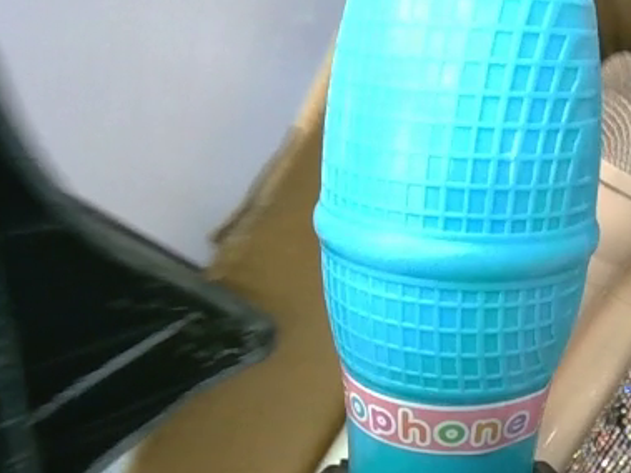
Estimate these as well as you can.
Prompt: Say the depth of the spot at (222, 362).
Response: Close to 7.8 inches.

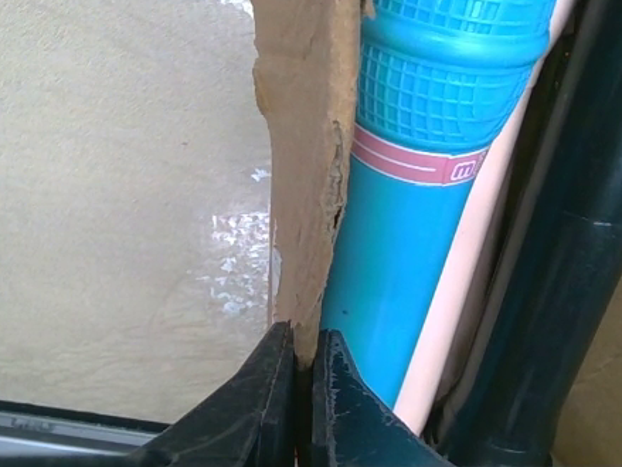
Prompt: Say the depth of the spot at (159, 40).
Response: Close to 10.6 inches.

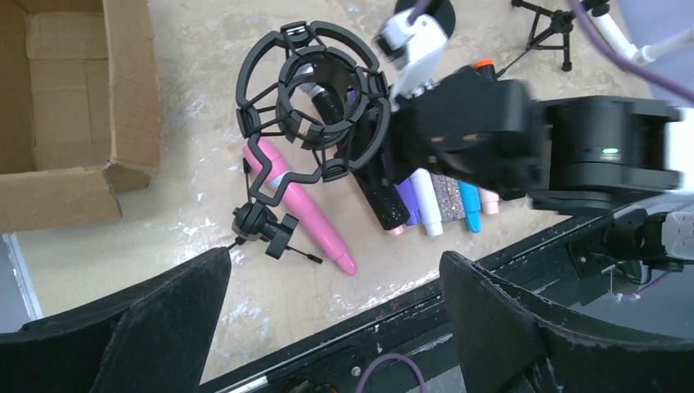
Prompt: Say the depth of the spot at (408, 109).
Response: Close to 12.1 inches.

